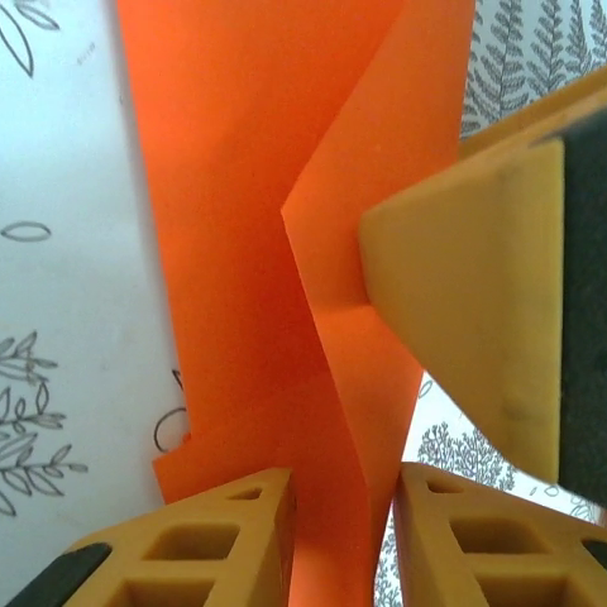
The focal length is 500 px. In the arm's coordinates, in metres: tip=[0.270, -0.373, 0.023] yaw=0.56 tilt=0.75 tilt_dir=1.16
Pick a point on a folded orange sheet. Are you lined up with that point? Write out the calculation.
Folded orange sheet: pixel (240, 190)
Going straight down, the gripper lands at: (316, 474)
Error right in the image ≈ -0.014 m
Error up in the image ≈ 0.056 m
Image right, in the arm's axes = (cos(yaw), sin(yaw)) = (cos(0.56), sin(0.56)) = (0.847, 0.531)
Image up, in the arm's axes = (-sin(yaw), cos(yaw)) = (-0.531, 0.847)
Move = error right · image right + error up · image up = -0.014 · (0.847, 0.531) + 0.056 · (-0.531, 0.847) = (-0.042, 0.040) m
Target = tip + move = (0.270, -0.373) + (-0.042, 0.040) = (0.228, -0.333) m
Distance to move = √((-0.042)² + 0.040²) = 0.058 m
Lined up (within 0.02 m)? 0.058 ≥ 0.02, so no
